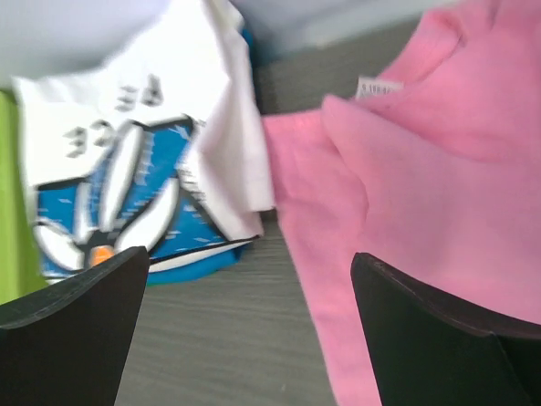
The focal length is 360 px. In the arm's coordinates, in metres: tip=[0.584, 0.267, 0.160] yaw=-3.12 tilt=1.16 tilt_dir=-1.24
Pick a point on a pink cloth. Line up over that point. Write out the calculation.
Pink cloth: at (421, 177)
Going straight down, the gripper lands at: (352, 272)
Gap right in the picture: about 0.052 m
Gap up in the picture: about 0.059 m
Picture right, in the arm's axes = (cos(yaw), sin(yaw)) = (cos(-3.12), sin(-3.12)) = (-1.000, -0.022)
Picture up, in the arm's axes = (-sin(yaw), cos(yaw)) = (0.022, -1.000)
Move = gap right * picture right + gap up * picture up = 0.052 * (-1.000, -0.022) + 0.059 * (0.022, -1.000) = (-0.051, -0.060) m
Goal = tip + move = (0.584, 0.267) + (-0.051, -0.060) = (0.533, 0.207) m
Distance to move = sqrt((-0.051)^2 + (-0.060)^2) = 0.079 m
Lined up before the move (within 0.02 m)? 0.079 >= 0.02, so no
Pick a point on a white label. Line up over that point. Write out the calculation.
White label: at (371, 87)
Going straight down, the gripper lands at: (352, 272)
Gap right in the picture: about 0.027 m
Gap up in the picture: about 0.126 m
Picture right, in the arm's axes = (cos(yaw), sin(yaw)) = (cos(-3.12), sin(-3.12)) = (-1.000, -0.022)
Picture up, in the arm's axes = (-sin(yaw), cos(yaw)) = (0.022, -1.000)
Move = gap right * picture right + gap up * picture up = 0.027 * (-1.000, -0.022) + 0.126 * (0.022, -1.000) = (-0.024, -0.127) m
Goal = tip + move = (0.584, 0.267) + (-0.024, -0.127) = (0.560, 0.140) m
Distance to move = sqrt((-0.024)^2 + (-0.127)^2) = 0.129 m
Lined up before the move (within 0.02 m)? 0.129 >= 0.02, so no
